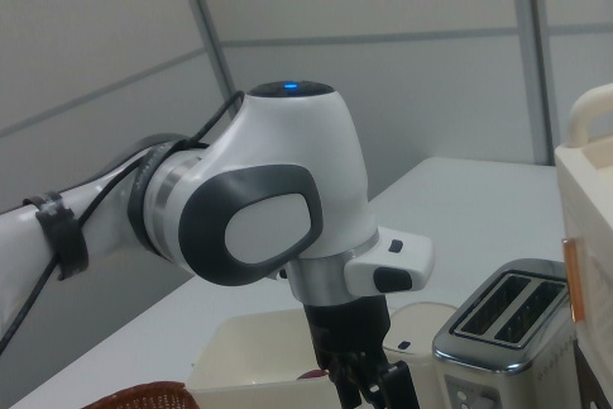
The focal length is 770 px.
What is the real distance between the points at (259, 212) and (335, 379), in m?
0.27
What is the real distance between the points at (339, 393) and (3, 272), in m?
0.35
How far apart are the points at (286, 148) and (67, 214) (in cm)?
17.8
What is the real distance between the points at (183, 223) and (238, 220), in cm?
3.8
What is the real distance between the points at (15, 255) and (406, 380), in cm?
32.8
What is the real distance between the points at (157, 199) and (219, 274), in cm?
7.5
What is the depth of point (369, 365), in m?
0.69
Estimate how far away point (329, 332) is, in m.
0.68
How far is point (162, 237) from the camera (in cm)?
57.9
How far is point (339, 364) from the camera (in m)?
0.73
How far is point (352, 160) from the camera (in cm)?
61.2
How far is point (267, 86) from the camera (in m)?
0.60
